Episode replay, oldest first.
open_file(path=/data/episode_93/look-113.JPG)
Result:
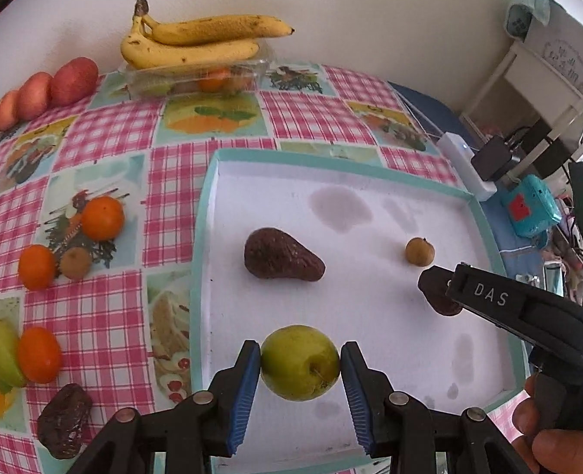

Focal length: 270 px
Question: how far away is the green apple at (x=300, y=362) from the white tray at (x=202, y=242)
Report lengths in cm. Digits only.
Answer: 9.9

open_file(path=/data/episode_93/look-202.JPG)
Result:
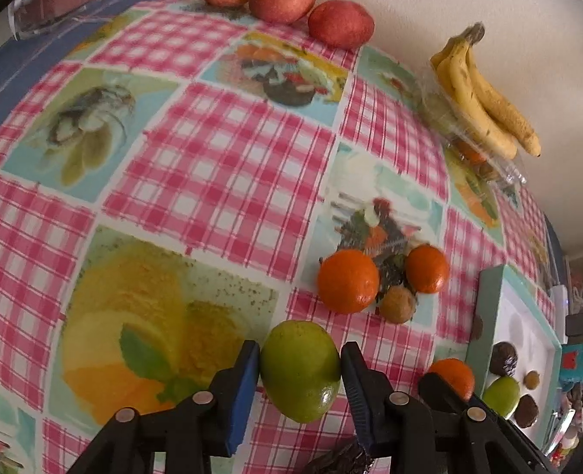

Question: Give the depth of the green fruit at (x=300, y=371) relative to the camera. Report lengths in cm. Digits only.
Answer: 9.5

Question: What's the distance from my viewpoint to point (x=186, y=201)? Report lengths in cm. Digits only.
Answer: 14.3

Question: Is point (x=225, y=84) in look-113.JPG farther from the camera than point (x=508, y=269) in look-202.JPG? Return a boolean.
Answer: True

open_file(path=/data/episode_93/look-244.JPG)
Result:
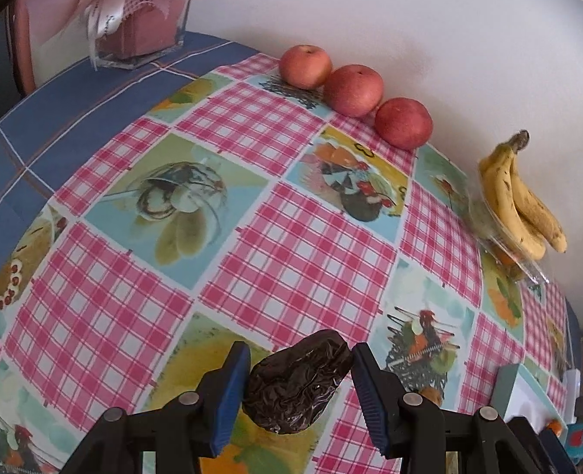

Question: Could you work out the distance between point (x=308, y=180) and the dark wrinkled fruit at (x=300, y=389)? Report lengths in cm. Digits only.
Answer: 18.4

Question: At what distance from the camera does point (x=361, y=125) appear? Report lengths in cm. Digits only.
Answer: 32.6

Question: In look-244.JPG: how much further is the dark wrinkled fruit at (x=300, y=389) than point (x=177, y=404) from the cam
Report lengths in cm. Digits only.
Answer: 2.4

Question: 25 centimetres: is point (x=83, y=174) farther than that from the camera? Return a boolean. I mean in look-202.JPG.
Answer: False

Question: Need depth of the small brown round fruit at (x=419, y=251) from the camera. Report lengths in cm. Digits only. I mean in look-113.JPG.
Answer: 20.5

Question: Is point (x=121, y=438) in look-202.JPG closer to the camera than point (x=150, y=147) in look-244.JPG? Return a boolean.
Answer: True

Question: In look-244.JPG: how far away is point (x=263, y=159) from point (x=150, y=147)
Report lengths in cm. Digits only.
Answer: 10.6

